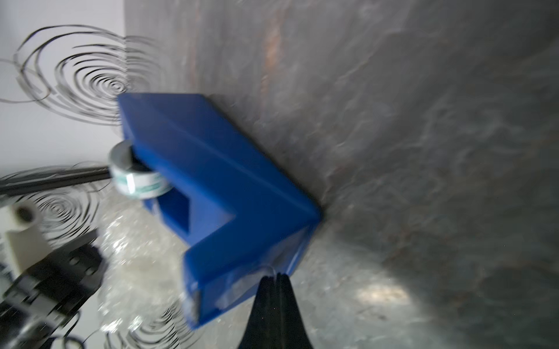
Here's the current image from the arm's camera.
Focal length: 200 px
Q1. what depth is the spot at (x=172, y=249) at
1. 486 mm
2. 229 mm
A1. 2

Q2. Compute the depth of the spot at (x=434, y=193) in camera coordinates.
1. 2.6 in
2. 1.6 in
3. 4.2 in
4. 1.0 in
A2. 1

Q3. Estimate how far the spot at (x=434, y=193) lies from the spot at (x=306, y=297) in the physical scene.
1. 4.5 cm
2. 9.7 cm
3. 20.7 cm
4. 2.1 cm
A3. 2

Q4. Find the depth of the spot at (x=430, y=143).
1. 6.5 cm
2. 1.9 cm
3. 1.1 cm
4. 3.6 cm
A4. 1

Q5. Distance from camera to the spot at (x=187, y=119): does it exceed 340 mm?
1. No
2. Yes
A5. 1

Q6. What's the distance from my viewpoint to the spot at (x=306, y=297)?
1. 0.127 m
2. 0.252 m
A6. 1

